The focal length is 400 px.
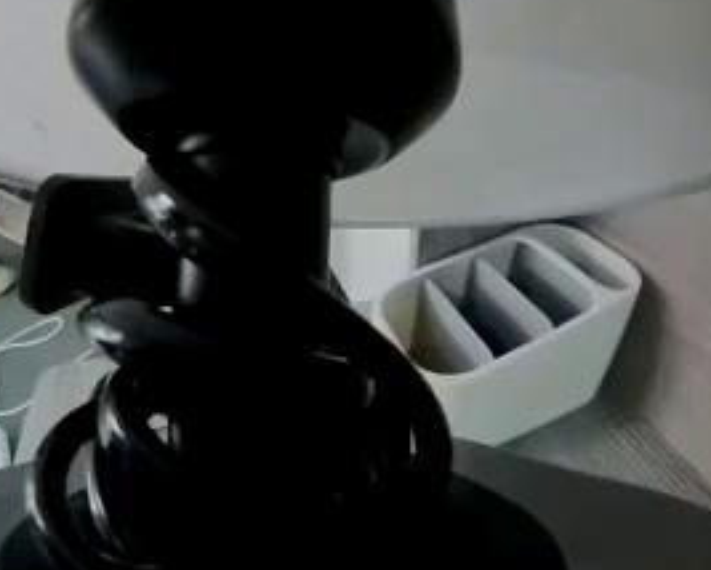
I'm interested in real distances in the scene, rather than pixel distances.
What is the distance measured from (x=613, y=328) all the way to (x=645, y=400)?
0.256ft

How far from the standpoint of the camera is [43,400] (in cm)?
28.4

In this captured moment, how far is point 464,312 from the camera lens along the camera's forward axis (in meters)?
0.315

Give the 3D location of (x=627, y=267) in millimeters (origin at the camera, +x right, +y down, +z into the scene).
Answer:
(184, -6, 252)

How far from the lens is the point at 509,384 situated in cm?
23.2

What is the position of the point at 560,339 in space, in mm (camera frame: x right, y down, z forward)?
(119, 34, 228)

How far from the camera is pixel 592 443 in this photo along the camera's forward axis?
0.877 feet

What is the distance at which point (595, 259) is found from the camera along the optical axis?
26.9 centimetres

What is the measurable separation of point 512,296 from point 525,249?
51mm

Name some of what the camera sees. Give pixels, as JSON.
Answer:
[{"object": "stem", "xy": [238, 456]}]

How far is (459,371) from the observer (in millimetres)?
258

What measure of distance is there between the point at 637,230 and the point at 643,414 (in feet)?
0.452

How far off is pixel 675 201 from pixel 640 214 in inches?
1.09

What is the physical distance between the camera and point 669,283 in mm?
237

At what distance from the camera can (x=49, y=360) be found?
2.834 feet
